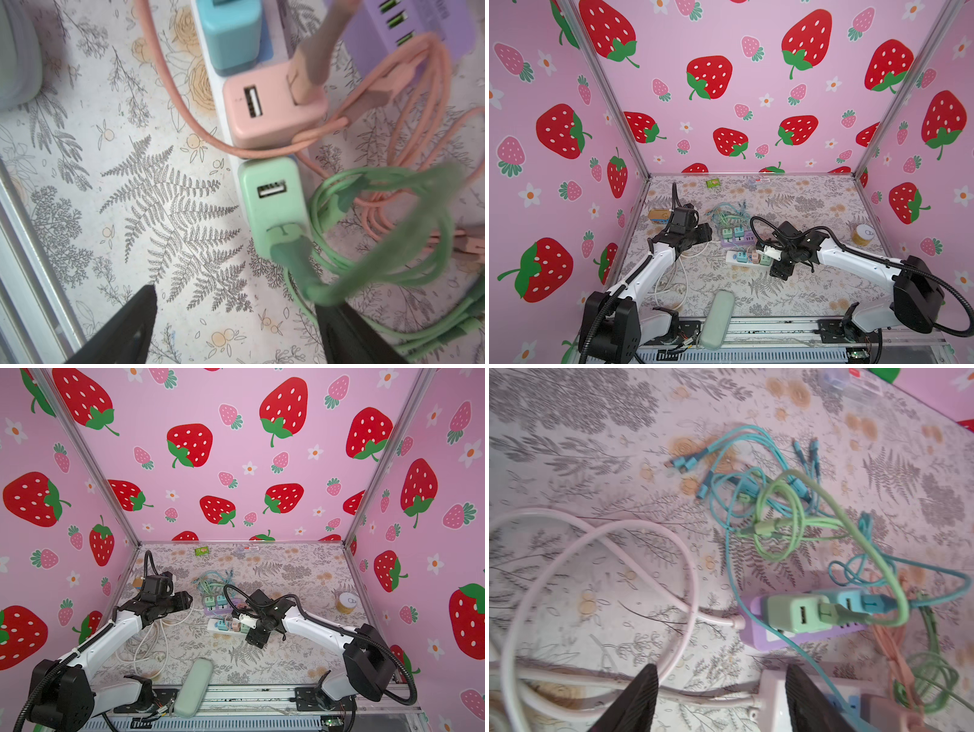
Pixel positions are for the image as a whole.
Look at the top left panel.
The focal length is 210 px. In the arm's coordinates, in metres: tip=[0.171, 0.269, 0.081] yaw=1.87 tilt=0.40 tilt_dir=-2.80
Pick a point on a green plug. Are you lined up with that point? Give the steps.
Green plug: at (274, 197)
Going straight down, the gripper lands at: (235, 240)
Error right in the image ~ 0.017 m
Error up in the image ~ 0.043 m
Image right, in the arm's axes = (cos(yaw), sin(yaw)) = (cos(1.87), sin(1.87)) = (-0.295, 0.956)
Image up, in the arm's axes = (-sin(yaw), cos(yaw)) = (-0.956, -0.295)
Move = error right * image right + error up * image up = 0.017 * (-0.295, 0.956) + 0.043 * (-0.956, -0.295) = (-0.046, 0.004) m
Goal = tip + move = (0.171, 0.269) + (-0.046, 0.004) = (0.125, 0.273) m
Length of the move = sqrt((-0.046)**2 + 0.004**2) = 0.046 m
Lined up (within 0.02 m)? 0.046 >= 0.02, so no
